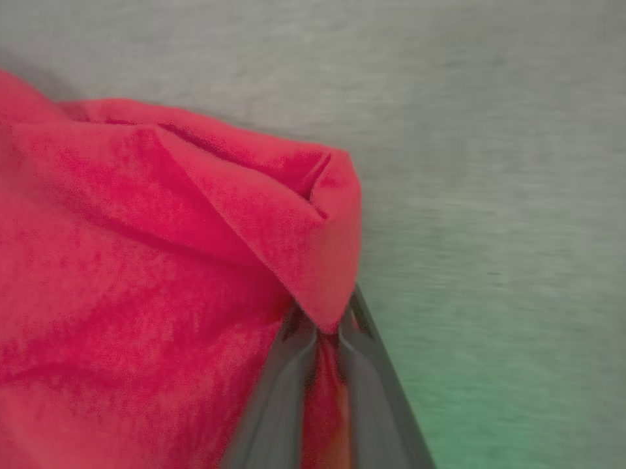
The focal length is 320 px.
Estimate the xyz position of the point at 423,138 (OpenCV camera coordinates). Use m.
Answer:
(0.036, -0.032, 0.104)

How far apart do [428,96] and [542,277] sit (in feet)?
0.220

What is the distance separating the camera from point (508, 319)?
9.5cm

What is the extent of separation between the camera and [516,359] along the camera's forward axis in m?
0.094

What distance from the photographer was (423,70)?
10.6cm

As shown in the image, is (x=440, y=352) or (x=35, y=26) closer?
(x=440, y=352)

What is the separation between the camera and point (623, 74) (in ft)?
0.304

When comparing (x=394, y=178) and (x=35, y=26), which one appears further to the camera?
(x=35, y=26)

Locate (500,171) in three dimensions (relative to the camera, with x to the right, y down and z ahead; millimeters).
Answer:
(59, -20, 99)

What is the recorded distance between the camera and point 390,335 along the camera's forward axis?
103 mm

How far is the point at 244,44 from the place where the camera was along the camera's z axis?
12.1cm

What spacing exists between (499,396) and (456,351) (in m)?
0.018

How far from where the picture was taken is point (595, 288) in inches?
3.56

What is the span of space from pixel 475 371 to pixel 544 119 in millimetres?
81

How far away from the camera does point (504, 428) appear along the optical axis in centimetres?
9.3

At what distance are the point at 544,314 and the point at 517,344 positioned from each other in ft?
0.039

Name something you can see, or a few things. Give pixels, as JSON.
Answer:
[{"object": "garment", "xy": [99, 261]}]

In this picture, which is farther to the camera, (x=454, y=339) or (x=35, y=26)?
(x=35, y=26)
